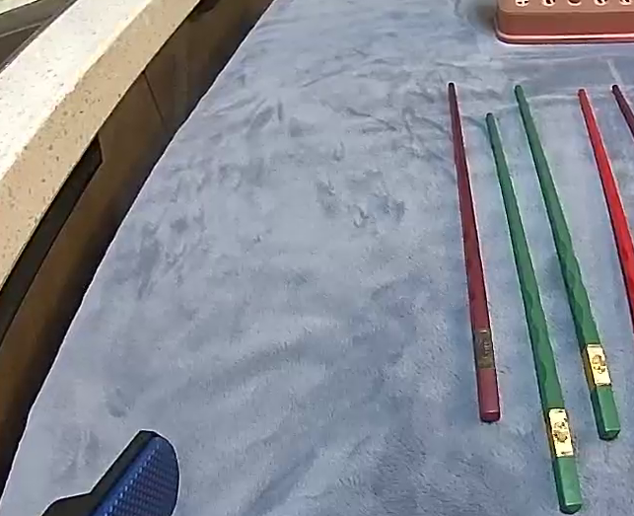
how far away is the point at <565, 295> from the camera in this shot
(Unit: inches) Reply in plain English. -> Looks like 9.6 inches.
Tell me the distance from the viewpoint to the point at <285, 353>. (Unit: inches) Reply in plain English. -> Its depth is about 10.3 inches.
The point at <393, 425> is how far from the camera? (Unit: inches) Reply in plain English. -> Maybe 8.8 inches.
